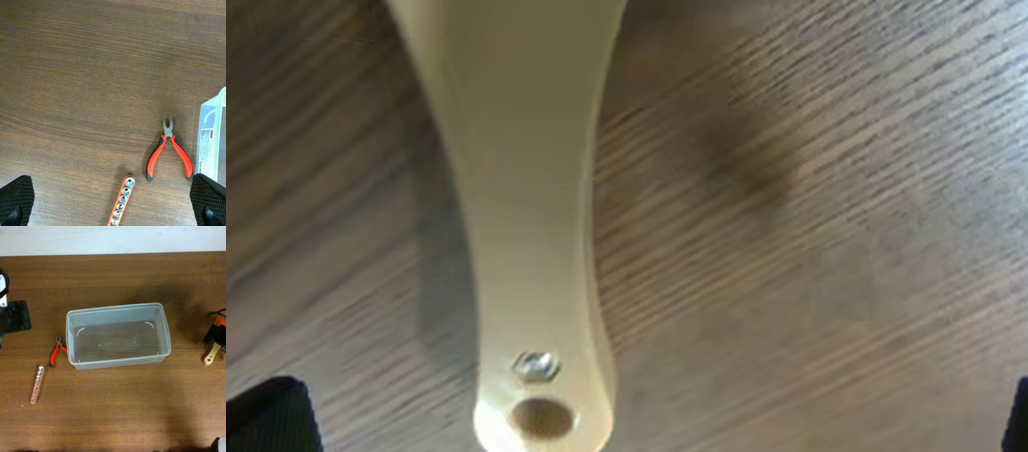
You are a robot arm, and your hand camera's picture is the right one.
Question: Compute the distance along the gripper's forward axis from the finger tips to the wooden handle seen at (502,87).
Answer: Close to 1.9 cm.

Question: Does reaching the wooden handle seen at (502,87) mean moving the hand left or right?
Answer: The answer is left.

